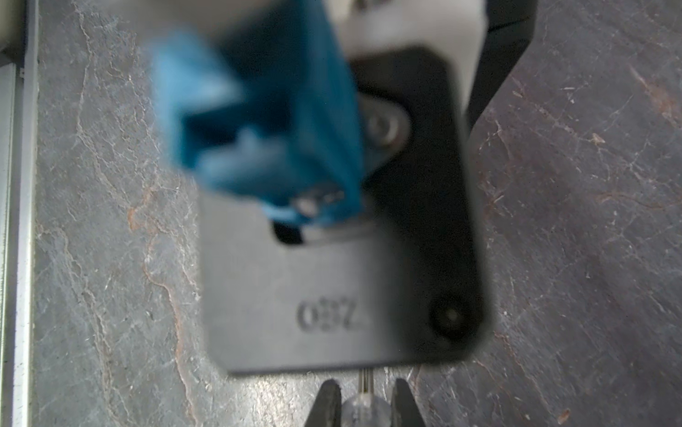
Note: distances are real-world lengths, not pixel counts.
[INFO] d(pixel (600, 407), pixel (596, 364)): 1.7 cm
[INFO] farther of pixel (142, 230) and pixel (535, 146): Pixel (142, 230)
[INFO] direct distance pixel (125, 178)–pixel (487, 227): 21.9 cm
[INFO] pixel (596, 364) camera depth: 12.8 cm
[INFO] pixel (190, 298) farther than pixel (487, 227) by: 2.3 cm
